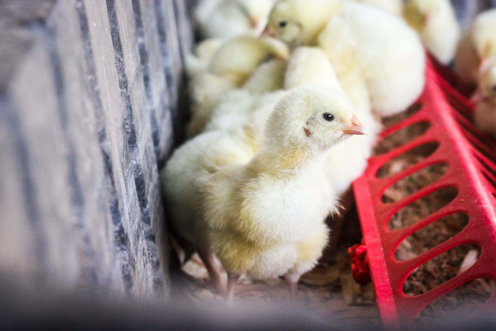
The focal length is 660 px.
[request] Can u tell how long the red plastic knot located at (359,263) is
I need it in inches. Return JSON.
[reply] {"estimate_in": 0.8}
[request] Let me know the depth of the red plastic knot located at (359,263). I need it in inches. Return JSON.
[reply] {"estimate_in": 13.4}
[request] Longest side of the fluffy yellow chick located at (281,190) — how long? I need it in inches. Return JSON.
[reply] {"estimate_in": 4.1}
